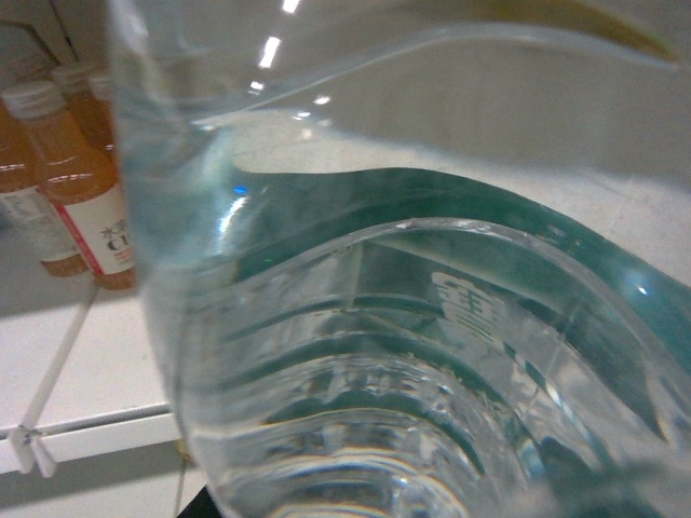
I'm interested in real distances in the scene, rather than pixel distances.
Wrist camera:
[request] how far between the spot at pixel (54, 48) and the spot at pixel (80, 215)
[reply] roughly 21.4cm
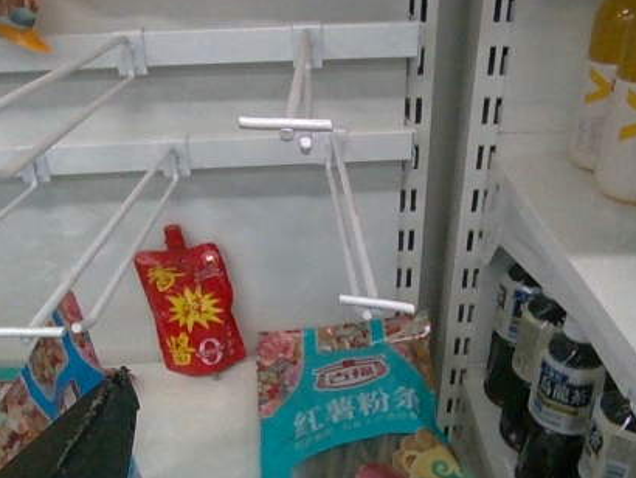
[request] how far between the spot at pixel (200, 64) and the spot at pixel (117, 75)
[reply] roughly 7.3cm
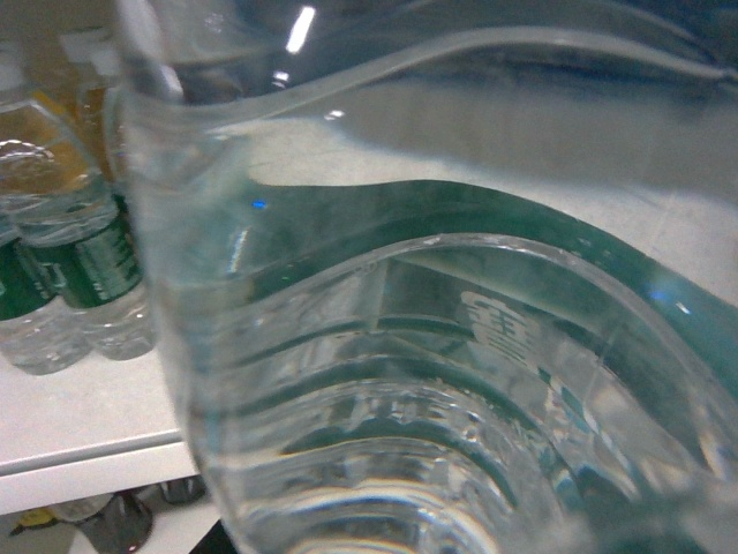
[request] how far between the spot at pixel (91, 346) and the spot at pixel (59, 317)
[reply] roughly 4.2cm
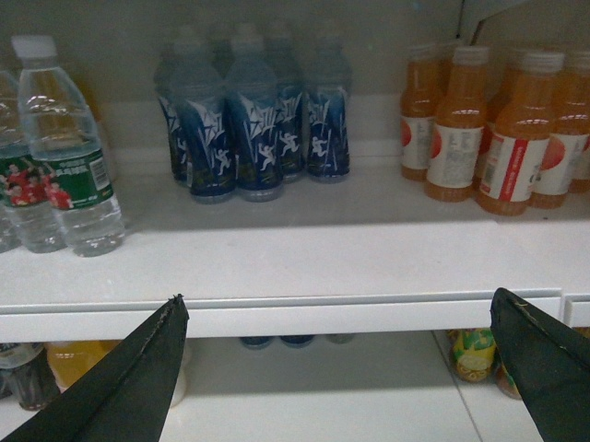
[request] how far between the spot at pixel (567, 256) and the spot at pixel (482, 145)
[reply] roughly 18.2cm
